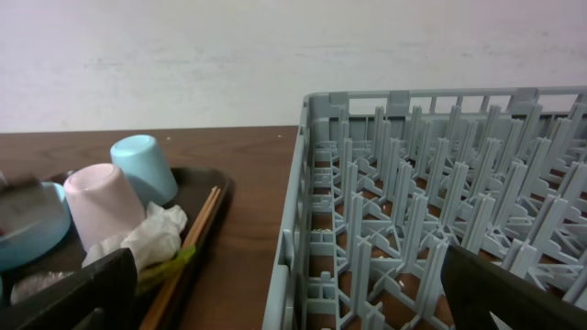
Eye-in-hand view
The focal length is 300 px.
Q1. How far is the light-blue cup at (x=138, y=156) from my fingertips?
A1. 333 mm

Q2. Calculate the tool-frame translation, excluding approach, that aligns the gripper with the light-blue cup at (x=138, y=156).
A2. left 190 mm and down 72 mm

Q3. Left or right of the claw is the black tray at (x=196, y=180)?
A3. left

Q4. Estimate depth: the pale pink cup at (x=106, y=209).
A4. 313 mm

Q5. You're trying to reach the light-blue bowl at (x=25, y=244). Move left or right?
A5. left

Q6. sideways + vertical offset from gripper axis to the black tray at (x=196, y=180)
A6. left 145 mm and down 139 mm

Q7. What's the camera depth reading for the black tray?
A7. 452 mm

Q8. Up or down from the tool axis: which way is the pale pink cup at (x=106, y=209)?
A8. down

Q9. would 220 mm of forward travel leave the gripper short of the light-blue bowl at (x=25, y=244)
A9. no

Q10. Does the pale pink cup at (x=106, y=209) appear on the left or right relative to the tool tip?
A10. left

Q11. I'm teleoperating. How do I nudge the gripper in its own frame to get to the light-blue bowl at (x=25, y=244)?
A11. left 279 mm, down 134 mm and forward 172 mm

